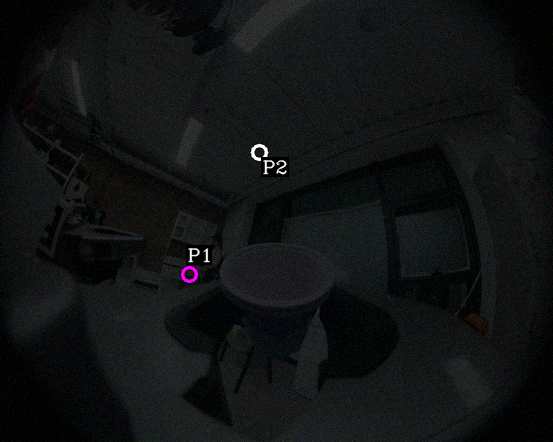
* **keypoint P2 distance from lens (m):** 2.1
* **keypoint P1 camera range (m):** 2.3
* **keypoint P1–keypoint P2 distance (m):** 2.8
